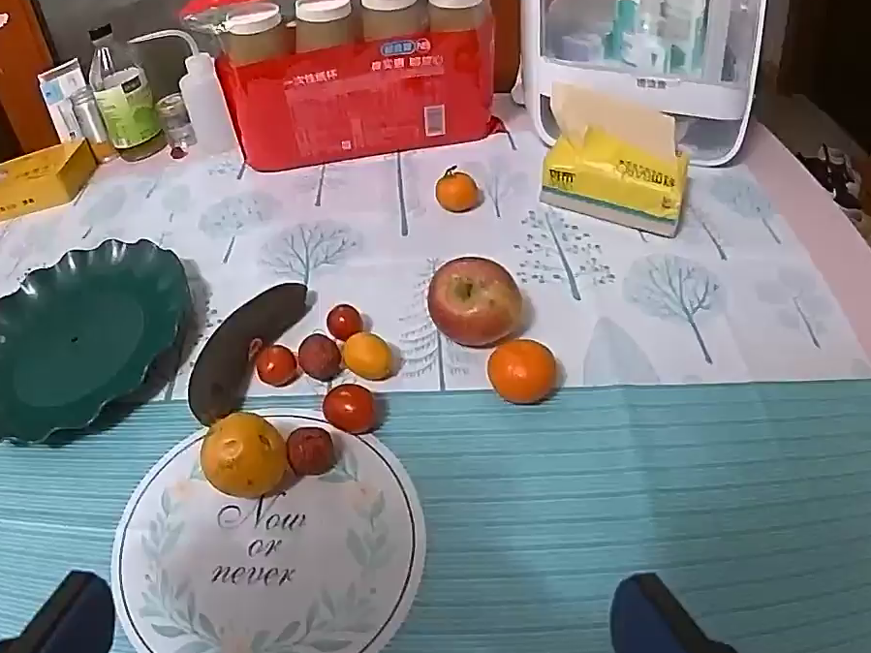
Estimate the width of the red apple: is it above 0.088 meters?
no
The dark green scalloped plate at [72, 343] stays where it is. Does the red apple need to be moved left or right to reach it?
left
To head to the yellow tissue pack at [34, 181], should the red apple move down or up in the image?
up
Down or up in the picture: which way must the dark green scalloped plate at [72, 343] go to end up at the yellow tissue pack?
up
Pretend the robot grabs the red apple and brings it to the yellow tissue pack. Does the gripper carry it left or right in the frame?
left
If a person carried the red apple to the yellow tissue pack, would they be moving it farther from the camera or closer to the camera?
farther
